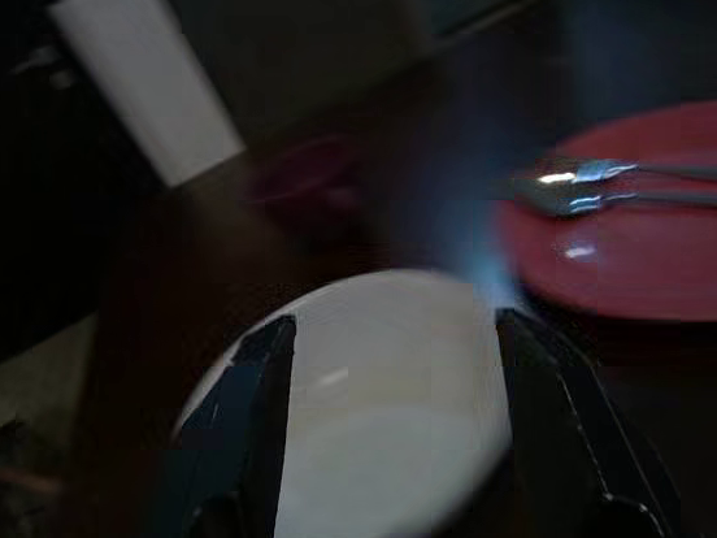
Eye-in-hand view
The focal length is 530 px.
How much depth separates the spot at 677,166 from the spot at 203,322? Reply in plain English. The extra depth of the spot at 203,322 over the spot at 677,166 is 105 millimeters.
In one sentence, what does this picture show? A gripper's two dark fingers are over a round white dish on a dark surface, with metal cutlery on a red plate to the right and a reddish-purple cup-like object behind.
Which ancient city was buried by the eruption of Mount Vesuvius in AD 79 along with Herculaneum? The city was Pompeii.
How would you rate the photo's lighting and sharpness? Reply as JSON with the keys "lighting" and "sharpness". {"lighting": "dim", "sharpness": "blurry"}
